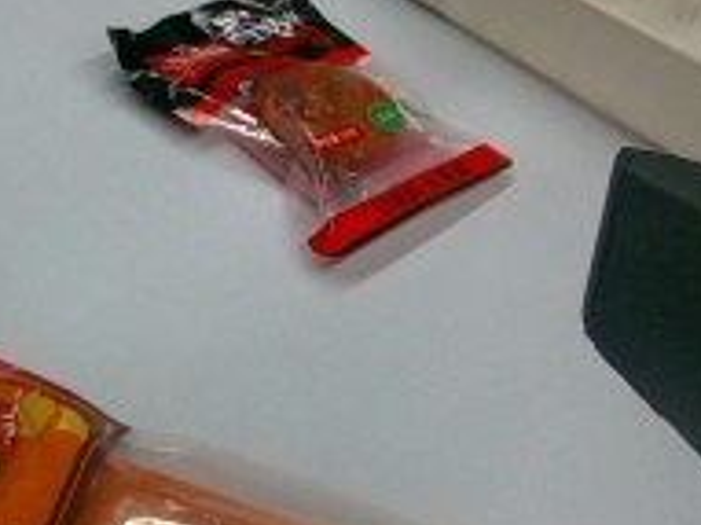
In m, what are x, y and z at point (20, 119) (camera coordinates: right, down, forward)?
(-0.138, -0.060, 0.315)

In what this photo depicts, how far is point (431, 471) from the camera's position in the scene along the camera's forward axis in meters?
0.26

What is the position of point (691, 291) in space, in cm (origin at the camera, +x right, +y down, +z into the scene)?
(3.4, 0.3, 8.9)

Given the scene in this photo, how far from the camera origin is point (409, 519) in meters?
0.24

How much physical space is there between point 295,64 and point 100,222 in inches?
4.62

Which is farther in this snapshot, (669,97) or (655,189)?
(669,97)

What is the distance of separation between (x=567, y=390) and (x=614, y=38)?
0.556 ft

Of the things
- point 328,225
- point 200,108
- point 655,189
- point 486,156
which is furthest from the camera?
point 486,156

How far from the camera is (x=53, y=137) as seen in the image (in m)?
0.31

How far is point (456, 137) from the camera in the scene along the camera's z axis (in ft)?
1.16

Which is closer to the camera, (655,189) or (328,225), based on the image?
(655,189)

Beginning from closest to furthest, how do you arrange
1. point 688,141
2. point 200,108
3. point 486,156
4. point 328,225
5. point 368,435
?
point 368,435 → point 328,225 → point 200,108 → point 486,156 → point 688,141

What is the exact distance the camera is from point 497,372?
0.944ft

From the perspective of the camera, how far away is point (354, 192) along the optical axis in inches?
12.38

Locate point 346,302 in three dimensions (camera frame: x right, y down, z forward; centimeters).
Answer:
(-0.2, 1.4, 29.2)

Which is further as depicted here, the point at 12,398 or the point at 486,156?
the point at 486,156

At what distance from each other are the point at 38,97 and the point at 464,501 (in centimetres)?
23.3

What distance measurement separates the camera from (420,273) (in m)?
0.31

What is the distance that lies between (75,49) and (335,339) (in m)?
0.19

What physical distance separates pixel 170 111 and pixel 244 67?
1.47 inches

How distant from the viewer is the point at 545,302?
0.32 meters

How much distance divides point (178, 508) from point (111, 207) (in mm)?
129

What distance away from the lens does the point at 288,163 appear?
12.54 inches
